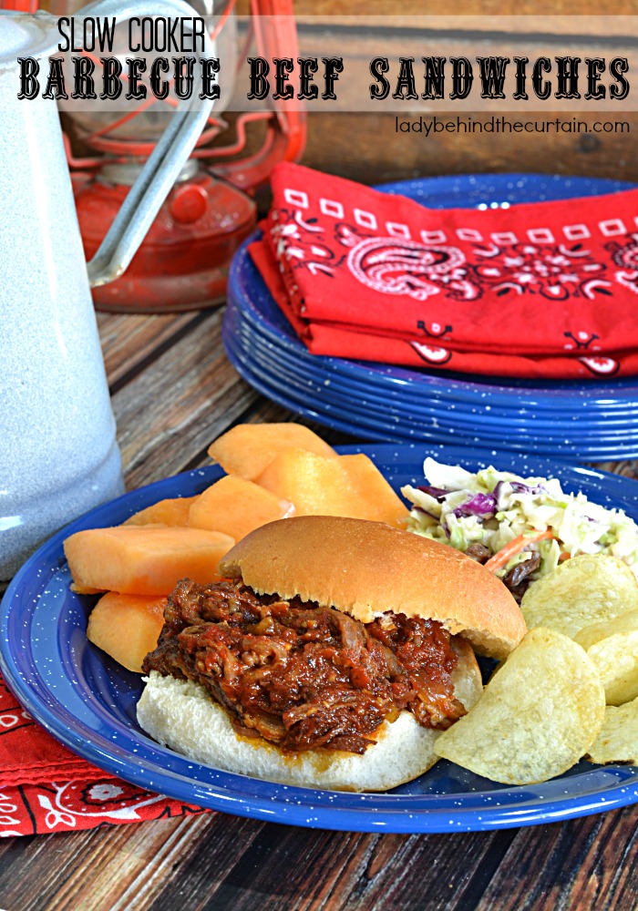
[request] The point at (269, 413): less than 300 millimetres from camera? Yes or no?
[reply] No.
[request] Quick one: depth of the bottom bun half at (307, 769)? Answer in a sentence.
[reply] In camera coordinates, the bottom bun half at (307, 769) has a depth of 551 millimetres.
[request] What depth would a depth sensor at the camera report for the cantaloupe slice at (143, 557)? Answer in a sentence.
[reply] In camera coordinates, the cantaloupe slice at (143, 557) has a depth of 612 millimetres.
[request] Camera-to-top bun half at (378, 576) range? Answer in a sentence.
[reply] The camera is separated from the top bun half at (378, 576) by 569 millimetres.
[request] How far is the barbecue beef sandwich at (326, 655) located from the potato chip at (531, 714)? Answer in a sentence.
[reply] Going straight from the barbecue beef sandwich at (326, 655) to the potato chip at (531, 714) covers 72 millimetres.
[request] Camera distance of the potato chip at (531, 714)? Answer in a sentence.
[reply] The depth of the potato chip at (531, 714) is 540 millimetres.
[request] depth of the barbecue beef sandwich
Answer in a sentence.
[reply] Relative to the camera, the barbecue beef sandwich sits at a depth of 560 millimetres.
